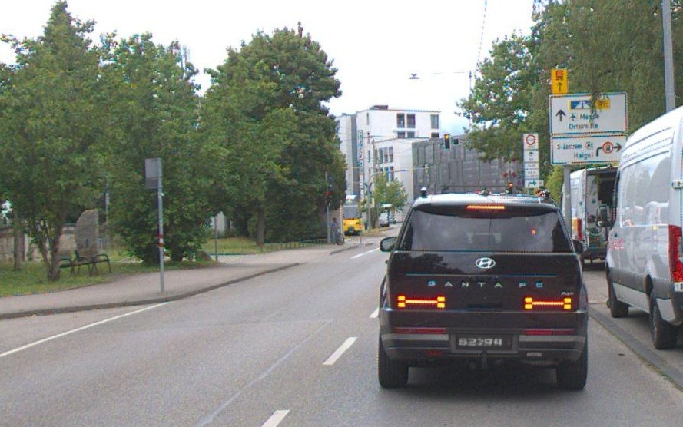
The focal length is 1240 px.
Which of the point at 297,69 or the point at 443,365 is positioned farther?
the point at 297,69

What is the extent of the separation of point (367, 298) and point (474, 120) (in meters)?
48.0

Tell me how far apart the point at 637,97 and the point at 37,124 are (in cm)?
1491

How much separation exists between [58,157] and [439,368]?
21.4 meters

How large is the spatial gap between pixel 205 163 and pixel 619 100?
15894 millimetres

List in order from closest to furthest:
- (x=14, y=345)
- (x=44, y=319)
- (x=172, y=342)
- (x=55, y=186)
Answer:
(x=172, y=342)
(x=14, y=345)
(x=44, y=319)
(x=55, y=186)

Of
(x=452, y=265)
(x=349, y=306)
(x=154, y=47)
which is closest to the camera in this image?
(x=452, y=265)

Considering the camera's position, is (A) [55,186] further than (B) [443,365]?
Yes

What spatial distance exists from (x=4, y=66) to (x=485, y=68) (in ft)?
146

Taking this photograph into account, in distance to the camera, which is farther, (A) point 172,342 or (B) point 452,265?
(A) point 172,342

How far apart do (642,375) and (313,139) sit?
185ft

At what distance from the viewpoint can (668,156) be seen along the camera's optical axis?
1328cm

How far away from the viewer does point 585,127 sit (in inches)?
1238

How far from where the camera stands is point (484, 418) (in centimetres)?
965

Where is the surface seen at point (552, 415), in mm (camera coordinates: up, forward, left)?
(-1534, 9718, -1674)

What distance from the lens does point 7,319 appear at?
77.4ft

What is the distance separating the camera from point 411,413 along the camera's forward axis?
984 cm

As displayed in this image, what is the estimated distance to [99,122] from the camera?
3214cm

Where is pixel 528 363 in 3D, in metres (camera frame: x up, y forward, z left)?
(-1.22, 10.47, -1.59)

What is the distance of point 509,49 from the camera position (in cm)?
7149

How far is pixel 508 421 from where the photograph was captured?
30.9ft

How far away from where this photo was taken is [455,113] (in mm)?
71551

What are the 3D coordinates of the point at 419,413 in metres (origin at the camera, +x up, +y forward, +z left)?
(-1.52, 9.90, -0.62)
